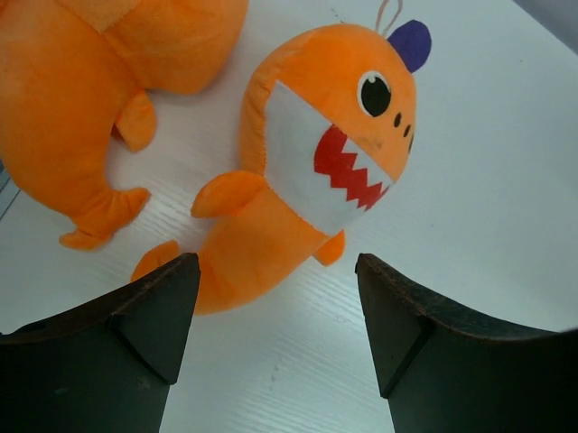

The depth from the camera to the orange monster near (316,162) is 0.192 m.
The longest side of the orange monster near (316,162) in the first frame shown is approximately 0.177 m.
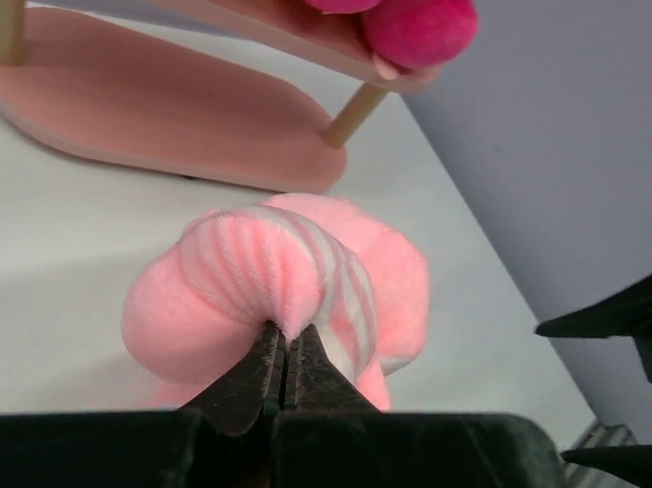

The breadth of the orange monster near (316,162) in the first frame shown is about 0.094 m.
